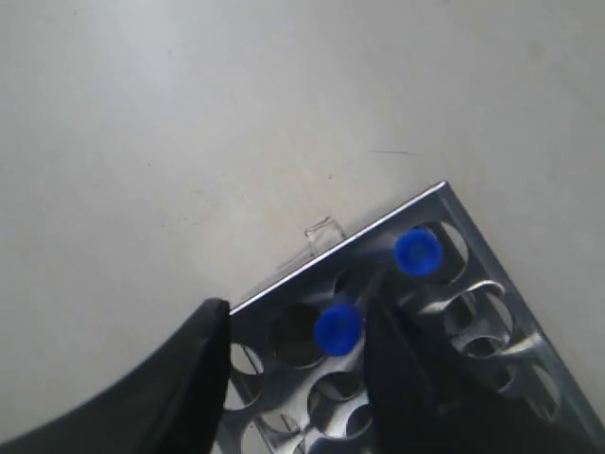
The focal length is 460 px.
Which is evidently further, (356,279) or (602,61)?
(602,61)

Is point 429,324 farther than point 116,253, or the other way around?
point 116,253

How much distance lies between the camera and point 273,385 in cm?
15.3

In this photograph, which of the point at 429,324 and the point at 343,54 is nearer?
the point at 429,324

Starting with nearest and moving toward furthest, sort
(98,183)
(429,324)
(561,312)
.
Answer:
(429,324)
(561,312)
(98,183)

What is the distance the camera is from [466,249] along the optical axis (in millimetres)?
150

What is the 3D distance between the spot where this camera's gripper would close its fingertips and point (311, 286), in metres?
0.03

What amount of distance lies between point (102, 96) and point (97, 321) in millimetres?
120

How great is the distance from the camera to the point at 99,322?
0.806 ft

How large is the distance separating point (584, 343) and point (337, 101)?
0.17m

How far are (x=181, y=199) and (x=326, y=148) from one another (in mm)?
82

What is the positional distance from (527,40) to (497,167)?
0.220ft

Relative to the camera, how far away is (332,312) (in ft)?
0.40

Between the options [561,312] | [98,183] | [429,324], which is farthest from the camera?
[98,183]

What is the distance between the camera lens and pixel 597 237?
23.1 cm

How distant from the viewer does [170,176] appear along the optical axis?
24.9cm

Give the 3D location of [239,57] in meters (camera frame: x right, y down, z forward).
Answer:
(-0.033, -0.080, 0.250)

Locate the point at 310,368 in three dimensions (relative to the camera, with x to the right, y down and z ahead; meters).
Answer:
(0.003, 0.053, 0.153)

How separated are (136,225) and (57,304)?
0.192 ft

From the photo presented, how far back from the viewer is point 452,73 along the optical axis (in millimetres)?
241

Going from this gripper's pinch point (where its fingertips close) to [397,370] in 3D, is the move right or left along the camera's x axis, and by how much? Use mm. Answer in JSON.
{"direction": "right", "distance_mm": 19}

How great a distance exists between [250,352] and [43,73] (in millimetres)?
202

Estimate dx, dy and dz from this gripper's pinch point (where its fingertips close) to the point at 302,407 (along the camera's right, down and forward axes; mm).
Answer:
(1, 33, 33)

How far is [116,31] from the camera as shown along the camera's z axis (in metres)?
0.26

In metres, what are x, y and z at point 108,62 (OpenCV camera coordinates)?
(-0.105, -0.079, 0.256)

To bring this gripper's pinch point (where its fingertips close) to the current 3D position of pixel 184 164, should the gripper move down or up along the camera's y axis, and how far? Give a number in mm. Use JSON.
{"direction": "up", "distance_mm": 55}

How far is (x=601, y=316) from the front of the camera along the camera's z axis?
229 millimetres
